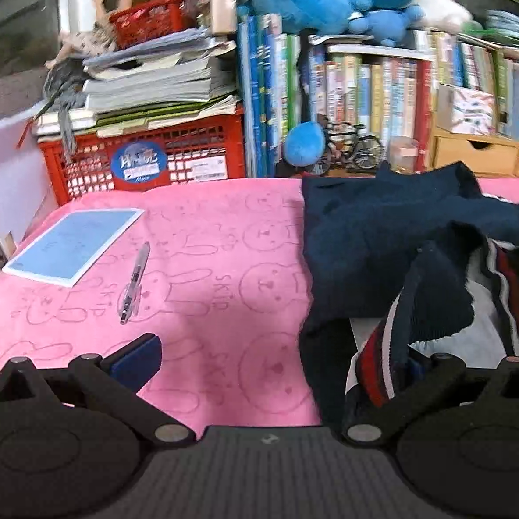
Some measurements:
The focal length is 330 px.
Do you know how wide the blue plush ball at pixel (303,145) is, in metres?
0.068 metres wide.
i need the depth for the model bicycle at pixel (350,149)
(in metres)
Somewhere near 0.569 metres.
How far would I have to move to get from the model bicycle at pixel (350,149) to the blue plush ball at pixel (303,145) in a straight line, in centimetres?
They're about 11.4 centimetres apart.
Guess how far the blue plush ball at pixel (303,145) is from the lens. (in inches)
It's roughly 19.9 inches from the lens.
